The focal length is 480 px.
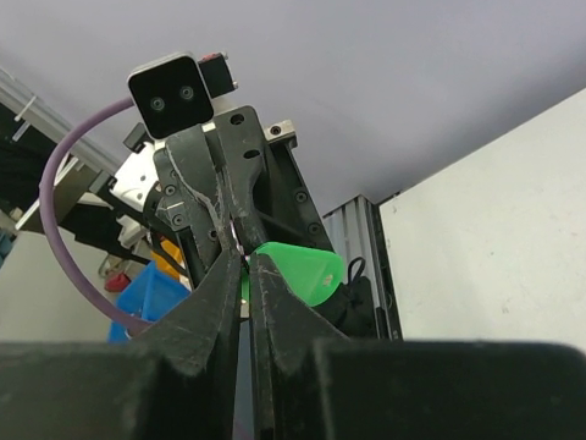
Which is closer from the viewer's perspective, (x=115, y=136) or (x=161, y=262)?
(x=115, y=136)

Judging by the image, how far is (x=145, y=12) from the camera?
669 millimetres

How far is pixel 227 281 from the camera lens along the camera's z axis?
0.112 meters

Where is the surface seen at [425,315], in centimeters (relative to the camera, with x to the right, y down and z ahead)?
(17.7, 12.9, 66.8)

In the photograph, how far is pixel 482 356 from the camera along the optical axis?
1.35 inches

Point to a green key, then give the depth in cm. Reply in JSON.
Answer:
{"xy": [305, 268], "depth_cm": 20.7}

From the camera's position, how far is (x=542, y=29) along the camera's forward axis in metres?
0.694

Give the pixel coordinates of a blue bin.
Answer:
(142, 293)

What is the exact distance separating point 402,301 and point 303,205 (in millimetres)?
506

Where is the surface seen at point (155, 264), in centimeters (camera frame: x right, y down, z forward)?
(-32.1, 10.4, 110.5)

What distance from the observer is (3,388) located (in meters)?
0.030

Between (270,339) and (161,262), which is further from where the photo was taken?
(161,262)

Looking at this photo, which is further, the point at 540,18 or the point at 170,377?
the point at 540,18

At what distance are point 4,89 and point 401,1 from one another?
24.59 inches

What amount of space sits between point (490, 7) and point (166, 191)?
0.609 m

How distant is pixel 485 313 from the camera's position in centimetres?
61.1

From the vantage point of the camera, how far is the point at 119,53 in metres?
0.712

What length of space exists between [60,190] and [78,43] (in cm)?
47.7

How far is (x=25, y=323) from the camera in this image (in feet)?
7.956
